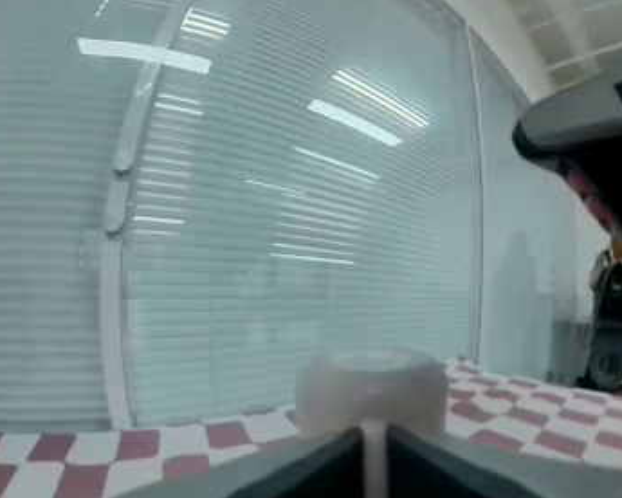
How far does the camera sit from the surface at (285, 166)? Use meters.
About 0.601 m.
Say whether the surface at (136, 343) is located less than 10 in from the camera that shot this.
Nope.
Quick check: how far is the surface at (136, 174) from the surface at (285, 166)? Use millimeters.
About 292 mm.
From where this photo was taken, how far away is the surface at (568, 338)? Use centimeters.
About 172.7 cm.
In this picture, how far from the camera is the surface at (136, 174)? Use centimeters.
About 45.5 cm.
